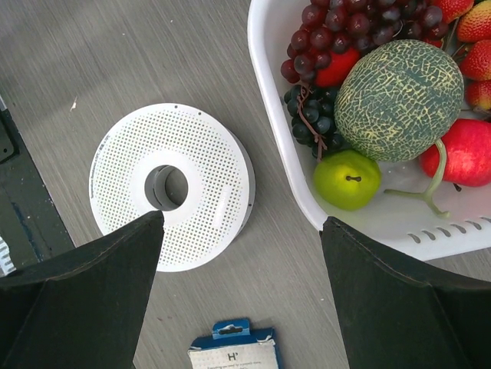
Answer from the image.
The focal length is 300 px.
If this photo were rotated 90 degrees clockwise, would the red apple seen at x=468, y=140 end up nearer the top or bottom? Bottom
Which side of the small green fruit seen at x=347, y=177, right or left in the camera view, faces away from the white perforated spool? Right
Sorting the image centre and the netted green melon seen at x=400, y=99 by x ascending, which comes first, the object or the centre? The centre
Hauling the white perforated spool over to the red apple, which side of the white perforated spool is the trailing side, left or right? Left
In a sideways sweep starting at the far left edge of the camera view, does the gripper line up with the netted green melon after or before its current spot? After
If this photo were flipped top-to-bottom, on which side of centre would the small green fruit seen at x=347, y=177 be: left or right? Right
